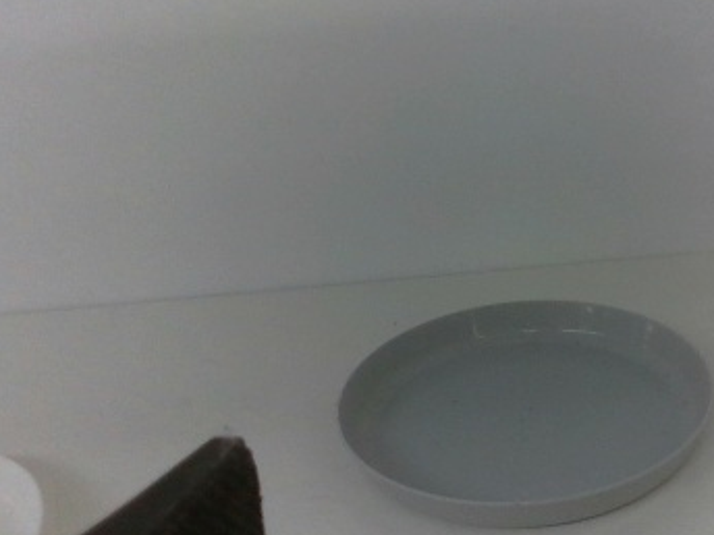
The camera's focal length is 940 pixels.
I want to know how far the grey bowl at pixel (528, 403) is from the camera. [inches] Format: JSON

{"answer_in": 19.4}

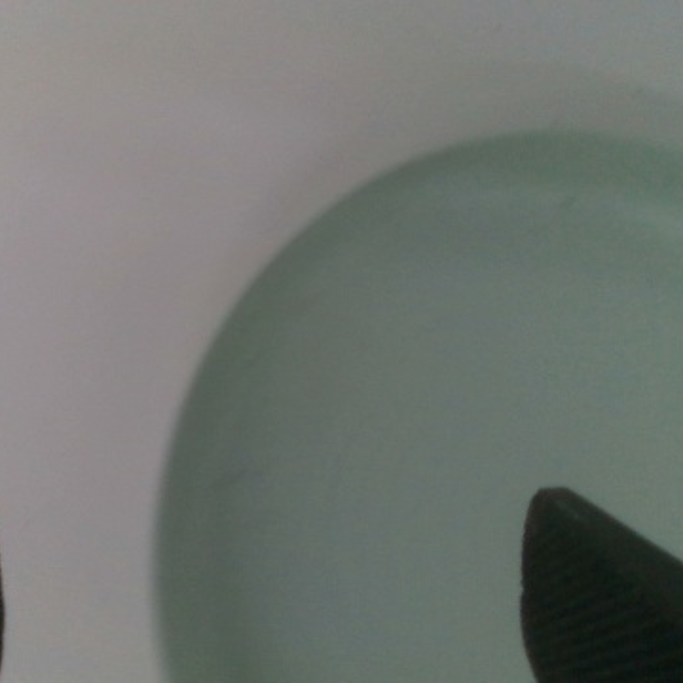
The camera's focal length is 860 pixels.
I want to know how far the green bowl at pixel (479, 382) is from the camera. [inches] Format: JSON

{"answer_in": 8.6}

